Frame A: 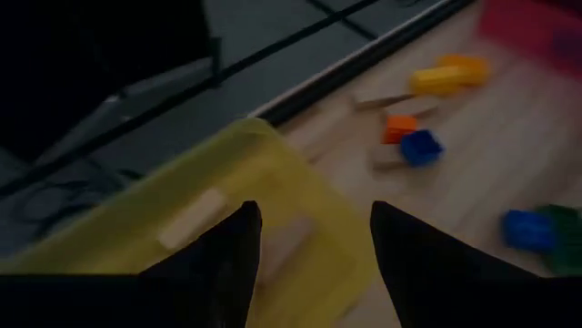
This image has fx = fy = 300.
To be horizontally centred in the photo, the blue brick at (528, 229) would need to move left.
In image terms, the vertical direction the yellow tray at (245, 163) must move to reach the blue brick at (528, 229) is down.
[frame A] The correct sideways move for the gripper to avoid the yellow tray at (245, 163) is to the right.
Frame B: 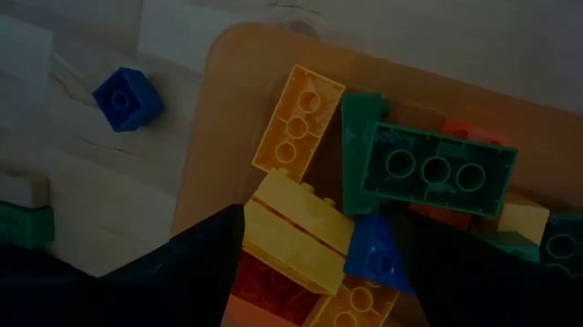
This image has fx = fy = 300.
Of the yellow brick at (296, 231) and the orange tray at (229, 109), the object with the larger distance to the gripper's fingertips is the orange tray.
